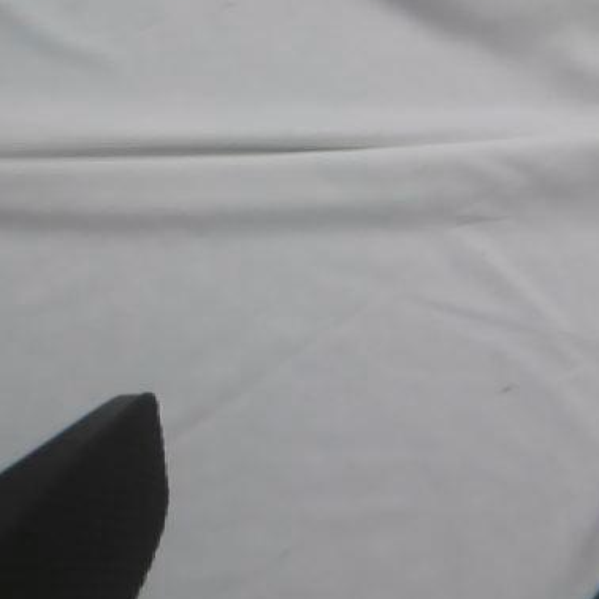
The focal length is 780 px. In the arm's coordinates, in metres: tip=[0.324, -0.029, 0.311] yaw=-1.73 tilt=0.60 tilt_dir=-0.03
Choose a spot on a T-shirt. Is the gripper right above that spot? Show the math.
T-shirt: pixel (385, 214)
Where the gripper would land: (461, 437)
Error right in the picture ≈ -0.034 m
Error up in the picture ≈ 0.096 m
Picture right, in the arm's axes = (cos(yaw), sin(yaw)) = (cos(-1.73), sin(-1.73)) = (-0.159, -0.987)
Picture up, in the arm's axes = (-sin(yaw), cos(yaw)) = (0.987, -0.159)
Move = error right × picture right + error up × picture up = -0.034 × (-0.159, -0.987) + 0.096 × (0.987, -0.159) = (0.100, 0.018) m
Target = tip + move = (0.324, -0.029) + (0.100, 0.018) = (0.424, -0.011) m
Length of the move = √(0.100² + 0.018²) = 0.102 m
Lined up (within 0.02 m)? 0.102 ≥ 0.02, so no
